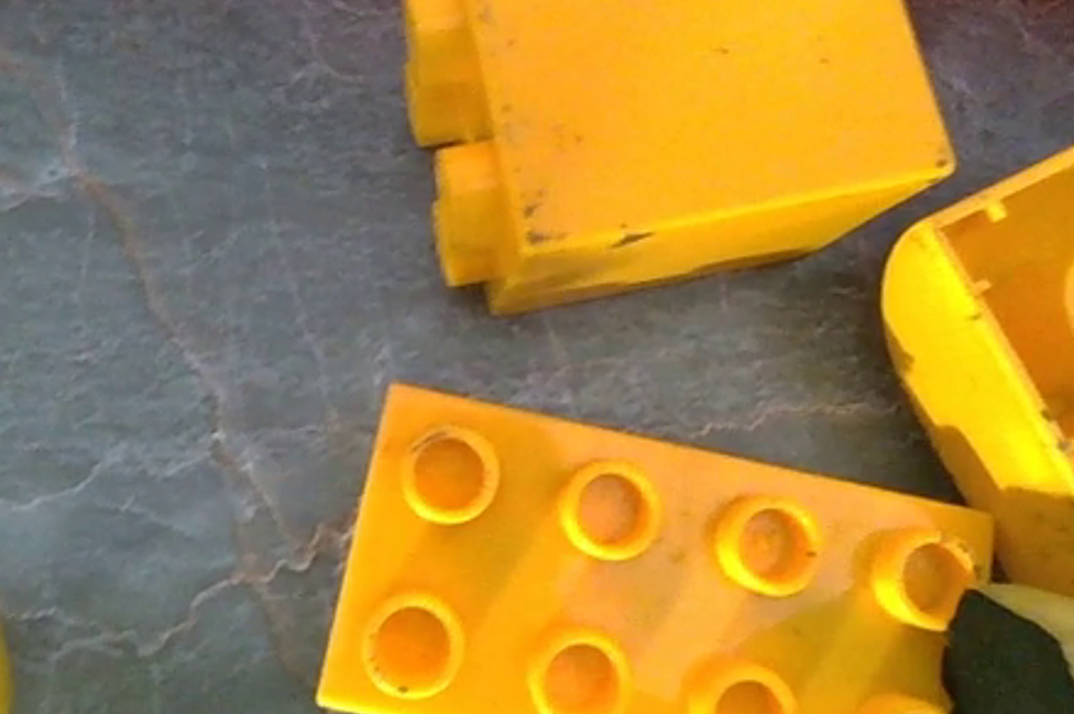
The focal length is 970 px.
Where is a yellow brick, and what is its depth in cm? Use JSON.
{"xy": [1065, 311], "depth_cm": 9.0}
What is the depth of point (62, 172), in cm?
11.0
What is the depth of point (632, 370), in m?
0.108
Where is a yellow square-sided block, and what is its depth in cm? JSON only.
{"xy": [669, 77], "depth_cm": 8.2}
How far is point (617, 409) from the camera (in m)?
0.107
